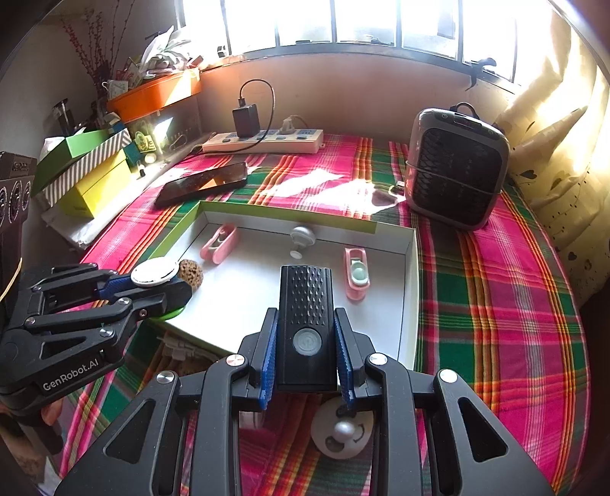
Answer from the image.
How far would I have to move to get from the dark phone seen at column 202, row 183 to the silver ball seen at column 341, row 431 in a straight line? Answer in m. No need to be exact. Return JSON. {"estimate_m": 0.36}
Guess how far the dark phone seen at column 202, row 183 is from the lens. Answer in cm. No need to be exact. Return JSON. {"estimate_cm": 33}
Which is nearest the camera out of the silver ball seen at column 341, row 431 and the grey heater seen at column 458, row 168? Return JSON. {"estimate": "silver ball"}
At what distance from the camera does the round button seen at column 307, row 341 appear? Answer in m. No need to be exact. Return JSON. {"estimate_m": 0.10}
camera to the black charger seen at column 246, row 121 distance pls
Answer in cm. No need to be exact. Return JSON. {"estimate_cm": 40}
